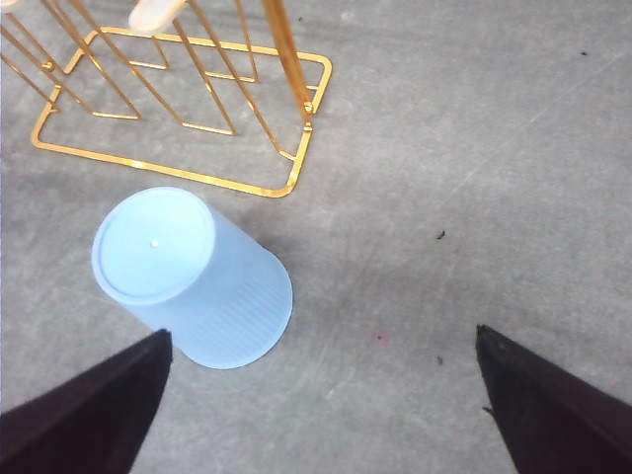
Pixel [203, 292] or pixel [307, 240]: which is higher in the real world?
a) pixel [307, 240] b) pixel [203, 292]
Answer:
b
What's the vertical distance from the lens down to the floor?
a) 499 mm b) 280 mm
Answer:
b
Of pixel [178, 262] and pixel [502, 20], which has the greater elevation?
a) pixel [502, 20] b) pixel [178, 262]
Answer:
b
